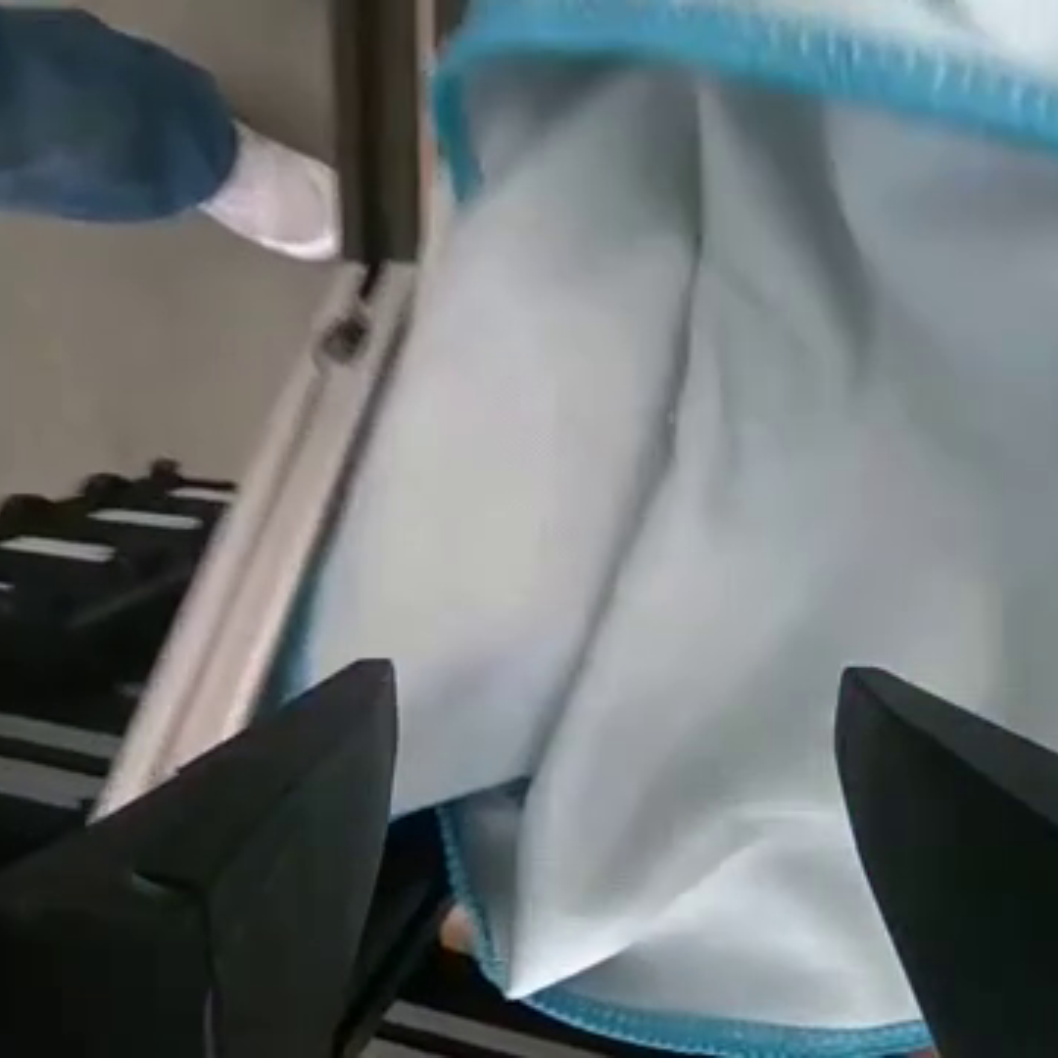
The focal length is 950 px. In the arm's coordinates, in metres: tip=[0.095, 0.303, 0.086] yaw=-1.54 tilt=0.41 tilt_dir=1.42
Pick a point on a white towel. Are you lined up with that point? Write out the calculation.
White towel: pixel (680, 501)
Going straight down, the gripper lands at: (674, 630)
Offset right in the picture ~ -0.001 m
Offset up in the picture ~ 0.017 m
Picture right, in the arm's axes = (cos(yaw), sin(yaw)) = (cos(-1.54), sin(-1.54)) = (0.031, -1.000)
Picture up, in the arm's axes = (-sin(yaw), cos(yaw)) = (1.000, 0.031)
Move = offset right * picture right + offset up * picture up = -0.001 * (0.031, -1.000) + 0.017 * (1.000, 0.031) = (0.017, 0.002) m
Target = tip + move = (0.095, 0.303) + (0.017, 0.002) = (0.112, 0.305) m
Distance to move = sqrt(0.017**2 + 0.002**2) = 0.017 m
Lined up (within 0.02 m)? 0.017 < 0.02, so yes
